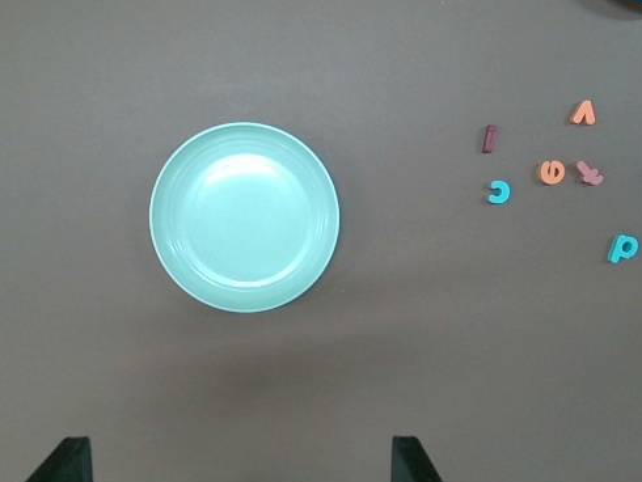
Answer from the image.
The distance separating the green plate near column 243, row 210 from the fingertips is 0.40 m.
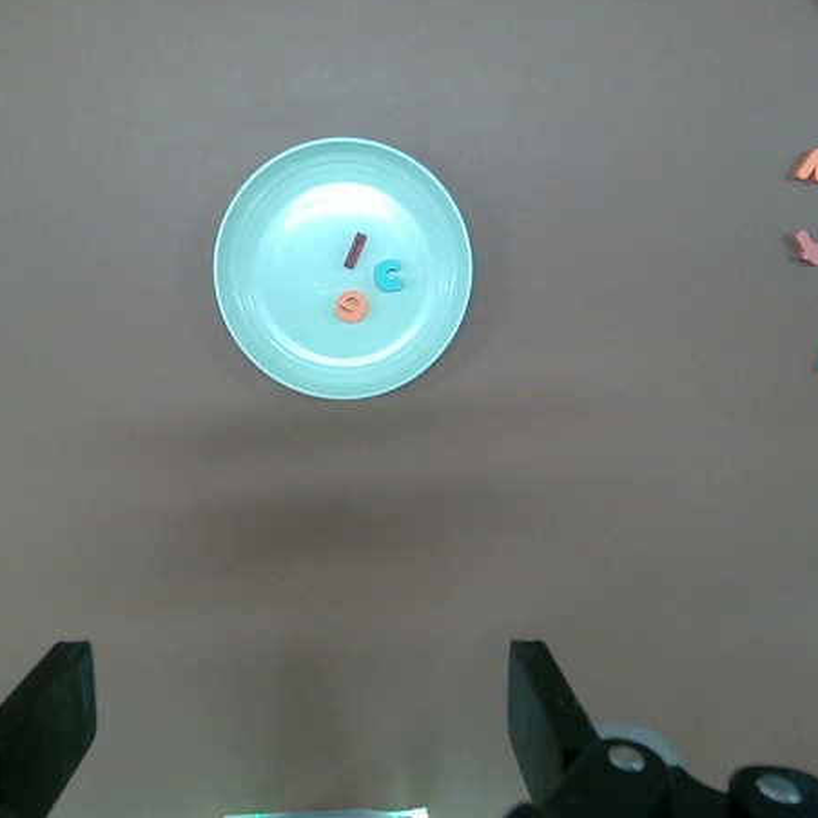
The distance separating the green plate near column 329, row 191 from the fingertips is 0.44 m.
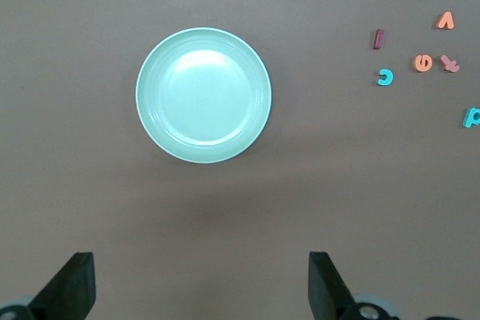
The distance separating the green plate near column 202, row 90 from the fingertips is 0.40 m.
